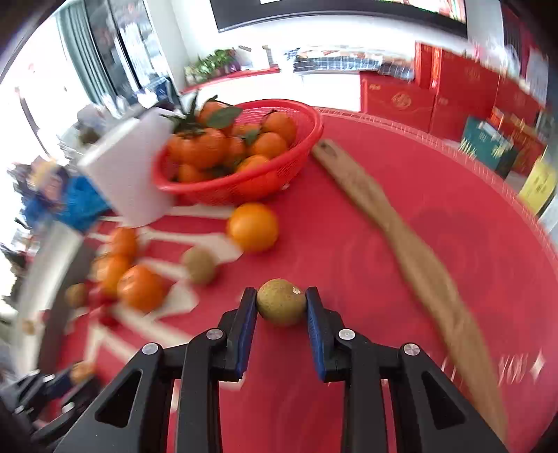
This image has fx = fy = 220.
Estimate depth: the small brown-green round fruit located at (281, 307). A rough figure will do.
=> 100mm.
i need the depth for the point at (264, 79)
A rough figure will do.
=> 1189mm.
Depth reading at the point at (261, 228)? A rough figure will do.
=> 138mm.
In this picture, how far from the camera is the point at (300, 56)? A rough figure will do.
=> 957mm.
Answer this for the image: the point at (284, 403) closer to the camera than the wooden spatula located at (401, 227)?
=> Yes.
